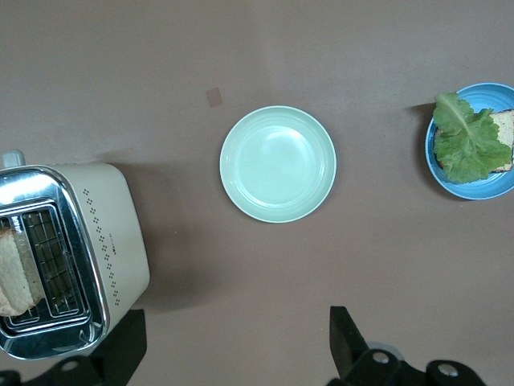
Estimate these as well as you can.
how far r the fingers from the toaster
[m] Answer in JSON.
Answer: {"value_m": 0.312}
